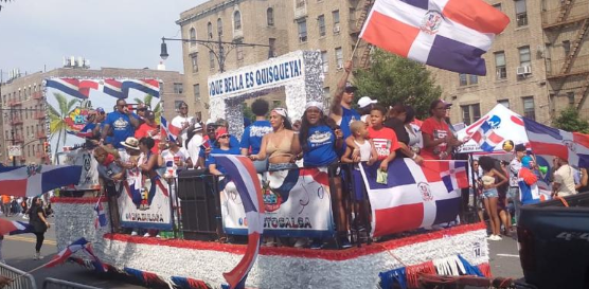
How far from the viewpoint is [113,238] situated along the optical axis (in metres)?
10.8

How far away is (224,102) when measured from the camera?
555 inches

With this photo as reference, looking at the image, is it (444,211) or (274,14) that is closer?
(444,211)

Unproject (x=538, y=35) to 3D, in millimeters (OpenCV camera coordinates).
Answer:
(12659, -5659, 35618)

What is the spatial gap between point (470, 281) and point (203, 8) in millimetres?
52356

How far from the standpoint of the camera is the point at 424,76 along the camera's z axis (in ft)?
114

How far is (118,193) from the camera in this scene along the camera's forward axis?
11001 millimetres

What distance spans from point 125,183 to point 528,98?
30.2 metres

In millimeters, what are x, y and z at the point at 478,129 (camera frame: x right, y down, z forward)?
(4609, -373, 17234)

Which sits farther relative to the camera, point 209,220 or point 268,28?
point 268,28

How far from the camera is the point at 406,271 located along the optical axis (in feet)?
23.8

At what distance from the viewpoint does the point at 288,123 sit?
842cm

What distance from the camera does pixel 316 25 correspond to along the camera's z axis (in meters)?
46.7

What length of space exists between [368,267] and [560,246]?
7.93 ft

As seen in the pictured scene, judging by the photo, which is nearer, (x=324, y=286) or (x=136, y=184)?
(x=324, y=286)

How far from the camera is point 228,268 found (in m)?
8.29

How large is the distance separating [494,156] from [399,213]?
12.2 meters

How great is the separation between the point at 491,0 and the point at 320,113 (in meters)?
32.1

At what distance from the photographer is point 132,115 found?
1323cm

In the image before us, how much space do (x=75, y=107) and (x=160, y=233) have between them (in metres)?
8.26

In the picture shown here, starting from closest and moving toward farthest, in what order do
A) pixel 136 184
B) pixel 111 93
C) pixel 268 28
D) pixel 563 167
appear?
pixel 136 184 < pixel 563 167 < pixel 111 93 < pixel 268 28

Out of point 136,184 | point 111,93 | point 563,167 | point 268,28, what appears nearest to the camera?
point 136,184

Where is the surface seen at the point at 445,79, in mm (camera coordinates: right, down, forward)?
(8713, -3732, 39633)
